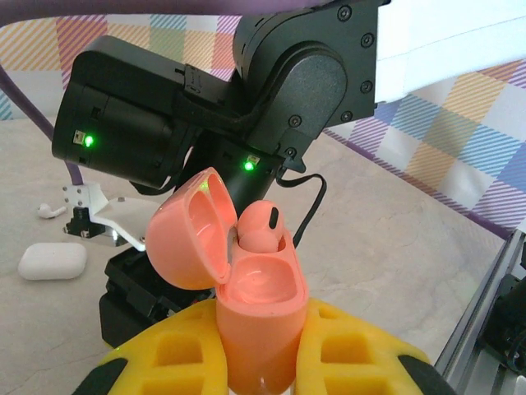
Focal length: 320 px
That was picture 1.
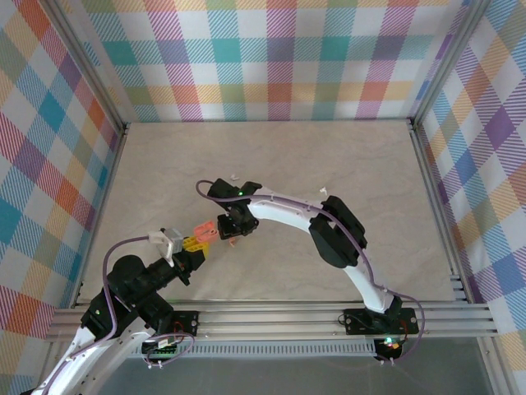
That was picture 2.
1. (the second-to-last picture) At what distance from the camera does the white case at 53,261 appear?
About 33.2 centimetres
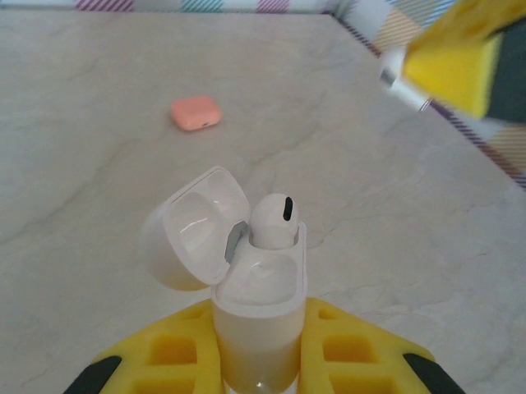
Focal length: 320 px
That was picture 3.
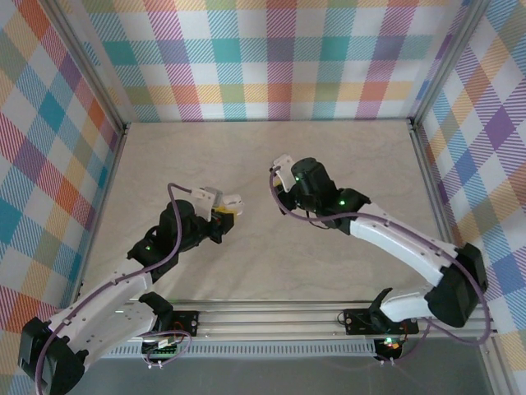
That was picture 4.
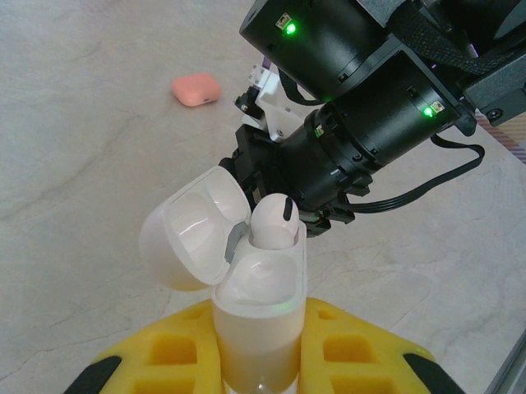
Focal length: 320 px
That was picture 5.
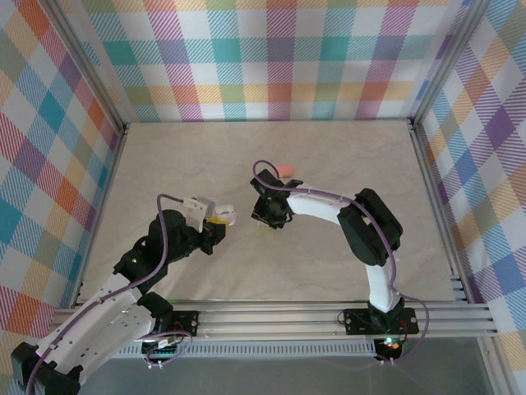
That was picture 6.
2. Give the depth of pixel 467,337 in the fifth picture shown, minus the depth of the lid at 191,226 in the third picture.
25.4 centimetres
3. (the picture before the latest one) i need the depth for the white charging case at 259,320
About 6.4 centimetres
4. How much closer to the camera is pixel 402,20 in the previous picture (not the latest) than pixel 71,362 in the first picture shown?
13.9 centimetres
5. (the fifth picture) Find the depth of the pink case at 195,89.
About 40.6 centimetres
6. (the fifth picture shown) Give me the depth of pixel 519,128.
About 63.0 centimetres
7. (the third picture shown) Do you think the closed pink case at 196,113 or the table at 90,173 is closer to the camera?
The table
